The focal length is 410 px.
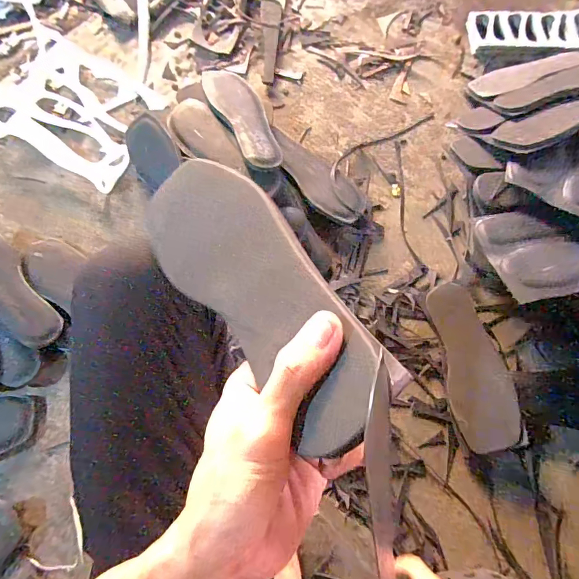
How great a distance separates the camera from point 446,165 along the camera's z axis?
0.762 metres

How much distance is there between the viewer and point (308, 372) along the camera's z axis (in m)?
0.199

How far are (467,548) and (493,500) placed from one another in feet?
0.260

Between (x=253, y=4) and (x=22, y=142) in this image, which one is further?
(x=253, y=4)

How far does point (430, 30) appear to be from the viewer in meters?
0.857

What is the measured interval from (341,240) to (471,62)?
0.494 meters

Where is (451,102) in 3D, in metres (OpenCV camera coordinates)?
(0.313, -0.361, 0.798)

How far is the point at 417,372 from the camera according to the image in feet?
2.145

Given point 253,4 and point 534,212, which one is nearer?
point 534,212

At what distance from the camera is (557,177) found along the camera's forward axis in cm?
65.6

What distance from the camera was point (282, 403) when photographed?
196 mm

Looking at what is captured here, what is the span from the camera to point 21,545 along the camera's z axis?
1.874ft

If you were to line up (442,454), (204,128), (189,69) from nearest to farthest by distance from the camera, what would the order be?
(442,454) → (204,128) → (189,69)

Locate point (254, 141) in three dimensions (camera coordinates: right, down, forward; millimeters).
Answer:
(-58, -245, 679)

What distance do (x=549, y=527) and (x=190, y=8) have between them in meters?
1.128

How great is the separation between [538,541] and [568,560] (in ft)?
0.153

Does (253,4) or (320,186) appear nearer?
(320,186)

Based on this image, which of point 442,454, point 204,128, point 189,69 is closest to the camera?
point 442,454

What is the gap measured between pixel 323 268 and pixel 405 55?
0.502 m

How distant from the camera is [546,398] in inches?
25.09

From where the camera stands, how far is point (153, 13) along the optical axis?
844 millimetres

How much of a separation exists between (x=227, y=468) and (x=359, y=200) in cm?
58.9

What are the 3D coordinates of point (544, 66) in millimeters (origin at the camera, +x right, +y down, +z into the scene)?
(482, -422, 782)
